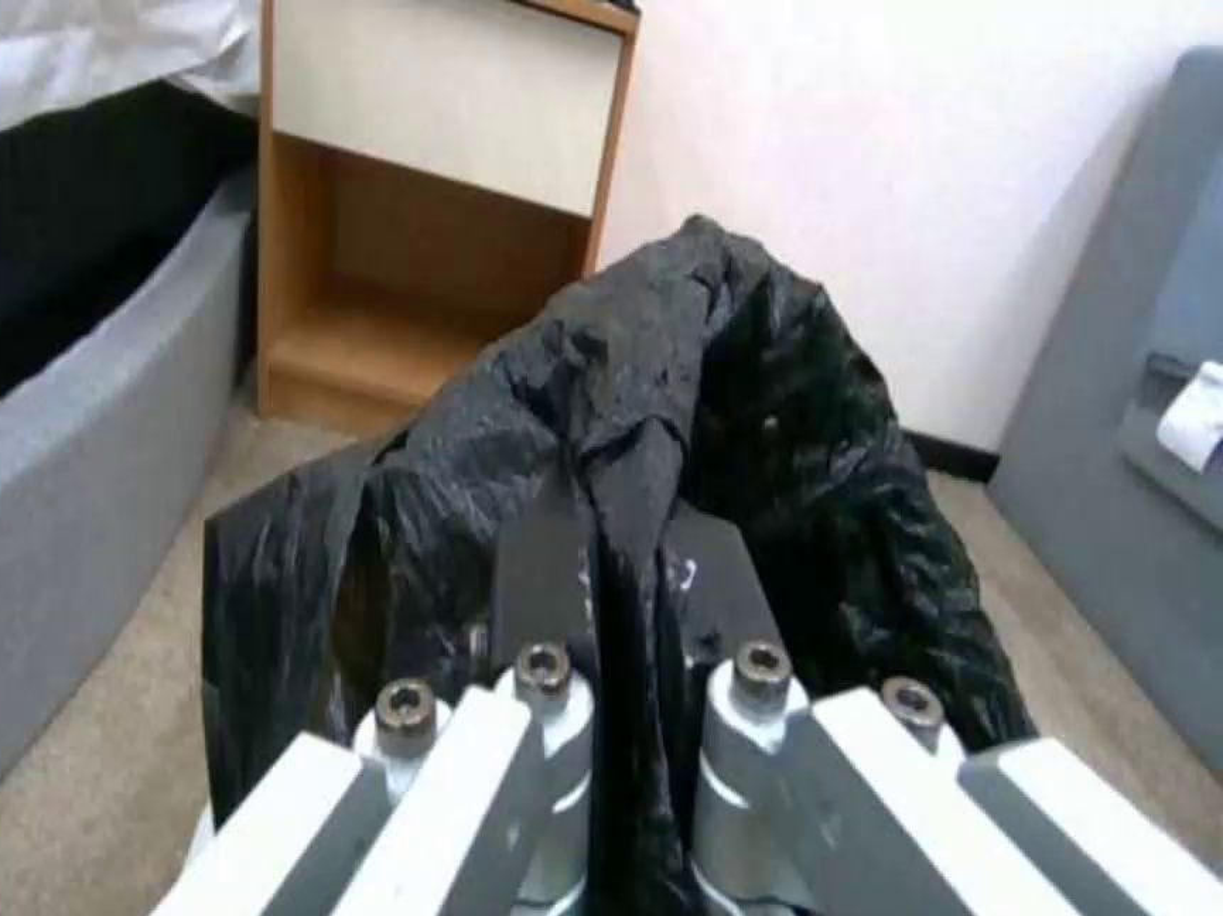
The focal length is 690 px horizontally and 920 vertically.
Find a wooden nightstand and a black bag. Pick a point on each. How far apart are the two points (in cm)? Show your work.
Wooden nightstand: at (443, 132), depth: about 76.6 cm
Black bag: at (574, 393), depth: about 14.3 cm
Difference in the image plane: about 31.6 cm
Depth difference = 76.6 - 14.3 = 62.3 cm
Straight-line distance = sqrt(difference in the image plane^2 + depth difference^2) = sqrt(31.6^2 + 62.3^2) = 69.9 cm
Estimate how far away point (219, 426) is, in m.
0.797
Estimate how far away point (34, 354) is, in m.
0.525
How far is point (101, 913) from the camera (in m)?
0.443
